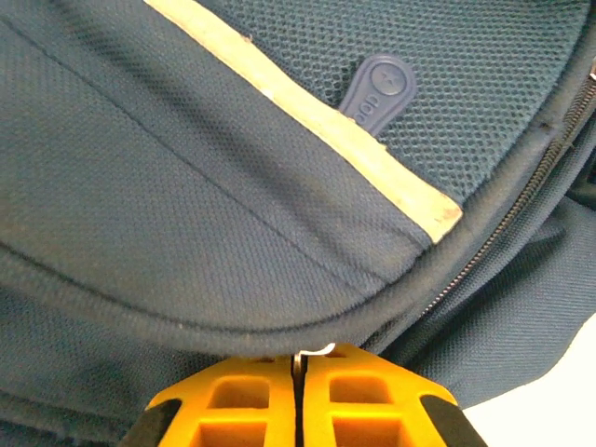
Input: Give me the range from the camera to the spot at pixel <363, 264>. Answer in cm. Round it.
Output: 8
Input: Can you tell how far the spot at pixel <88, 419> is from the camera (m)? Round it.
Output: 0.10
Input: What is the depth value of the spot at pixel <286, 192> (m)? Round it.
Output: 0.07
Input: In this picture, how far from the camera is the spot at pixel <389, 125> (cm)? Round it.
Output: 8
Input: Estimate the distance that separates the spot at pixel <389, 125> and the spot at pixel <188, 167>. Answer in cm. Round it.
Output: 4
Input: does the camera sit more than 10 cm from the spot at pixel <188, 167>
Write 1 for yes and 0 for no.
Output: 0
